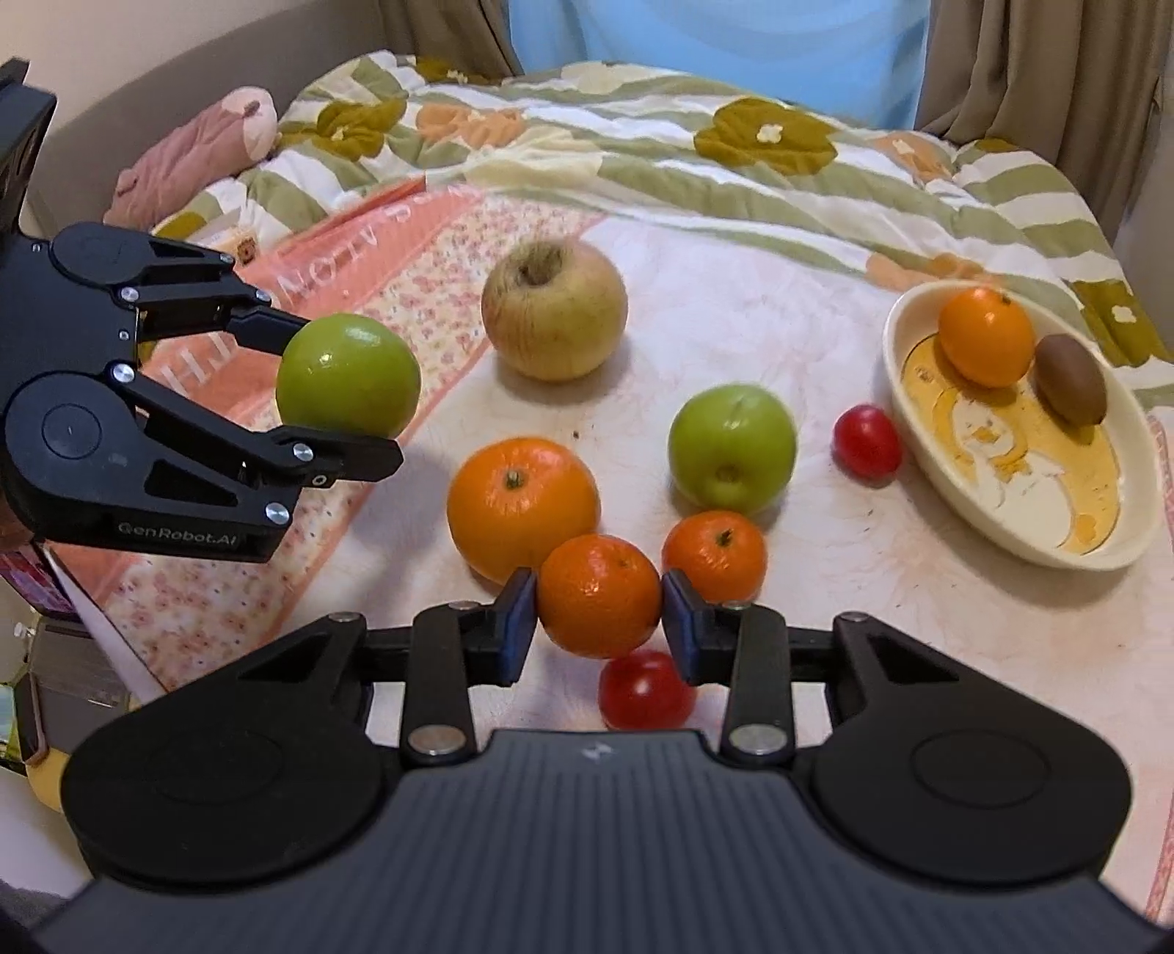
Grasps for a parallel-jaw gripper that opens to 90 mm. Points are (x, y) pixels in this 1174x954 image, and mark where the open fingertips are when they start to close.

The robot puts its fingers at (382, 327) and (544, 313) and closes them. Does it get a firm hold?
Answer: No

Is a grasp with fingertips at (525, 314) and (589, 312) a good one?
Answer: No

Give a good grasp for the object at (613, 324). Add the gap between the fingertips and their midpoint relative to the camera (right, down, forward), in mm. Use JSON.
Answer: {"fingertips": [[467, 331], [646, 307]], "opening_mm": 90, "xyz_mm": [-19, -68, 265]}

